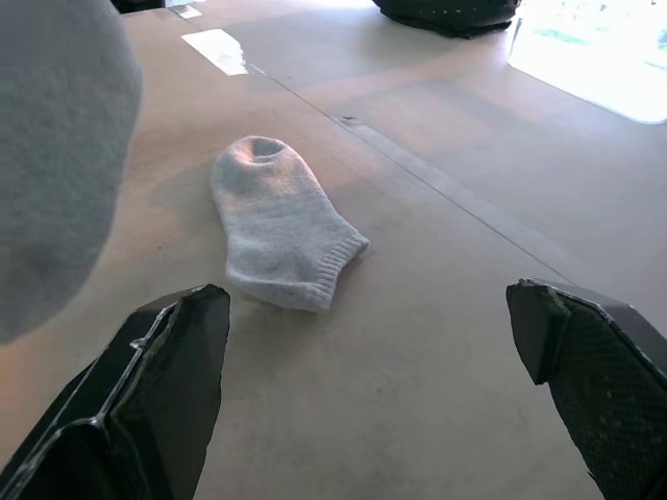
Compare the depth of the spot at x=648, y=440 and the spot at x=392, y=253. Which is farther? Of the spot at x=648, y=440 and the spot at x=392, y=253, the one farther from the camera is the spot at x=392, y=253.
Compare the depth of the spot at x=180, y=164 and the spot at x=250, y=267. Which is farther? Of the spot at x=180, y=164 and the spot at x=250, y=267, the one farther from the camera is the spot at x=180, y=164.
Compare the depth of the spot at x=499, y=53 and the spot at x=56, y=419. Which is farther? Of the spot at x=499, y=53 and the spot at x=56, y=419, the one farther from the camera is the spot at x=499, y=53.
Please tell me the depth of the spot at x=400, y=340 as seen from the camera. The image puts the spot at x=400, y=340 at a depth of 208 millimetres.
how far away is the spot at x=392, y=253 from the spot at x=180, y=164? Straight-line distance, the spot at x=180, y=164 to the spot at x=392, y=253: 183 millimetres.
